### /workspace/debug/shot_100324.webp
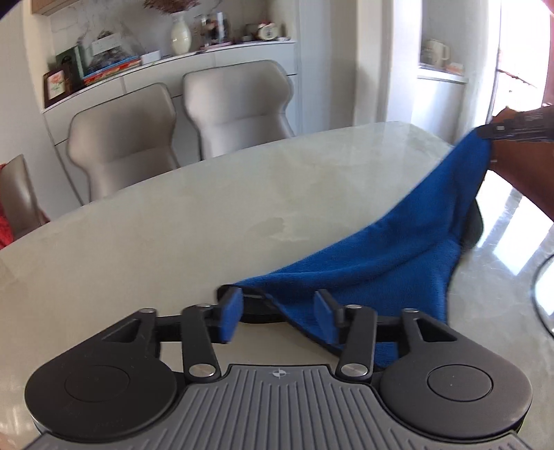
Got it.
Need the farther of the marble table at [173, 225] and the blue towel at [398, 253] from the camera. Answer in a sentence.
In terms of distance to the camera, between the marble table at [173, 225] and the blue towel at [398, 253] the larger belongs to the marble table.
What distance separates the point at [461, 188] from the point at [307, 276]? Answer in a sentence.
The distance from the point at [461, 188] to the point at [307, 276] is 0.234 m.
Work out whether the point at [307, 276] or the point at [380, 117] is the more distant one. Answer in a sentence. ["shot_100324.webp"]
As for the point at [307, 276] and the point at [380, 117], the farther away is the point at [380, 117].
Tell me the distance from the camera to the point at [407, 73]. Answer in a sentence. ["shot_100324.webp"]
The point at [407, 73] lies at roughly 1.097 m from the camera.
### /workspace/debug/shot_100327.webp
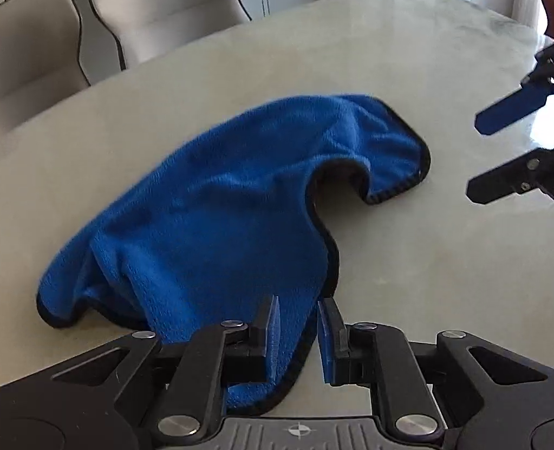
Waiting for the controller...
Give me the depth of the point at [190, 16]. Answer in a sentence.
The point at [190, 16] is at a depth of 1.035 m.
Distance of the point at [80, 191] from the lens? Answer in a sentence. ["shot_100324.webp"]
Seen from the camera, the point at [80, 191] lies at a depth of 1.012 m.
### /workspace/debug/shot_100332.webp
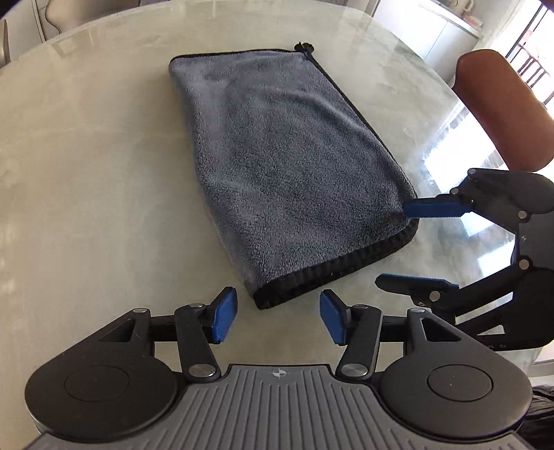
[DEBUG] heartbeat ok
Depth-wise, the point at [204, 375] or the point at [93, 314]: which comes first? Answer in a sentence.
Comparing the point at [204, 375] and the point at [93, 314], the smaller distance from the camera belongs to the point at [204, 375].
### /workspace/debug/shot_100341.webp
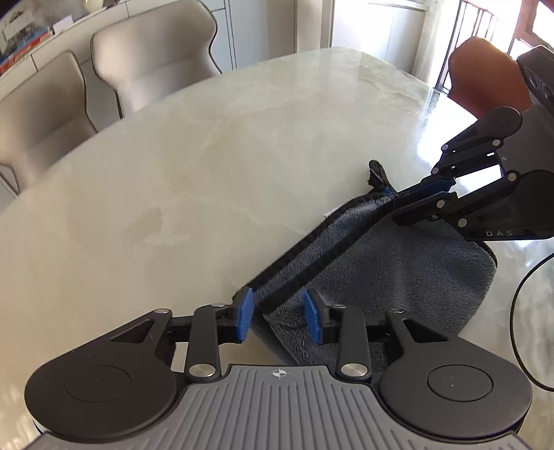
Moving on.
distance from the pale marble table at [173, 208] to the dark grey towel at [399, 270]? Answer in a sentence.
The 3D distance between the pale marble table at [173, 208] and the dark grey towel at [399, 270] comes to 0.211 m.
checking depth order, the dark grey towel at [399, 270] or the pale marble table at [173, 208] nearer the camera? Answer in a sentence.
Of the dark grey towel at [399, 270] and the pale marble table at [173, 208], the lower depth value goes to the dark grey towel.
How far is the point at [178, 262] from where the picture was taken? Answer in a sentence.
Measured from the camera, the point at [178, 262] is 0.210 m away.
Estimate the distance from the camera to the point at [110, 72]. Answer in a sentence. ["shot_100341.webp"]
From where the picture was taken, the point at [110, 72] is about 0.590 m away.
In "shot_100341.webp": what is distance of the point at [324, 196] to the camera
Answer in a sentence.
Seen from the camera, the point at [324, 196] lies at a depth of 0.243 m.
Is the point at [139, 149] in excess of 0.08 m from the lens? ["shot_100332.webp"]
Yes.
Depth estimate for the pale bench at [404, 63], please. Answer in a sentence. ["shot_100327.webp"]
The estimated depth of the pale bench at [404, 63] from the camera is 0.476 m.
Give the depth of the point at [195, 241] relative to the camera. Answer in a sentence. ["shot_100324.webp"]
The point at [195, 241] sits 0.343 m from the camera.
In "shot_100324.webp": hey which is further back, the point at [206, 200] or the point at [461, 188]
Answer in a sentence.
Comparing the point at [461, 188] and the point at [206, 200], the more distant object is the point at [206, 200].
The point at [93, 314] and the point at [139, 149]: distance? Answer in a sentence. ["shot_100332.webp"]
distance from the point at [93, 314] to the point at [139, 149] is roughly 0.142 m
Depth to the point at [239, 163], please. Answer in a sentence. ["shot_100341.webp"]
The camera is separated from the point at [239, 163] by 0.269 m.
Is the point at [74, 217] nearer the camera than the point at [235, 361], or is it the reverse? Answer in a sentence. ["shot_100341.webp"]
Of the point at [74, 217] and the point at [235, 361], the camera is closer to the point at [235, 361].
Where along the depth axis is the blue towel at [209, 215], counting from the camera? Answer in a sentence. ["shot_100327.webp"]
The distance between the lens and the blue towel at [209, 215] is 0.325 m.
